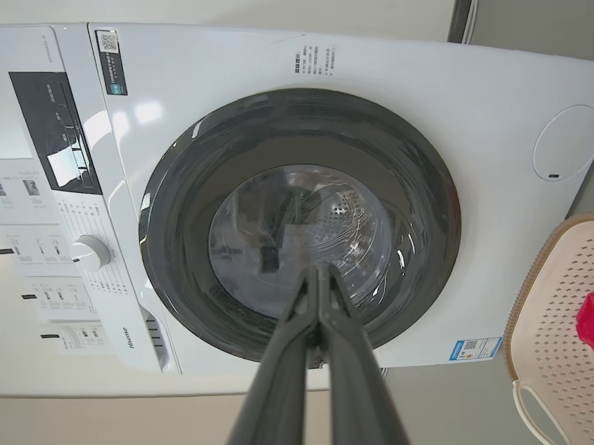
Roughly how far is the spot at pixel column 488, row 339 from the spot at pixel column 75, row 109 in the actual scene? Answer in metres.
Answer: About 0.813 metres.
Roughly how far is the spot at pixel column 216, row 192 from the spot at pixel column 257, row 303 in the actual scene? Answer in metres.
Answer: About 0.235 metres.
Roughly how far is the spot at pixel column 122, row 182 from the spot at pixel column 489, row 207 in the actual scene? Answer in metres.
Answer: About 0.542 metres.
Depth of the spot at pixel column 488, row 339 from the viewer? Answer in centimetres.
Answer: 61.0 centimetres.
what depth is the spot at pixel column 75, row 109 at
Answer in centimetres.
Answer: Its depth is about 40.0 centimetres.
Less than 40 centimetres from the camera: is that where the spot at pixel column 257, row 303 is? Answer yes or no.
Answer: No.
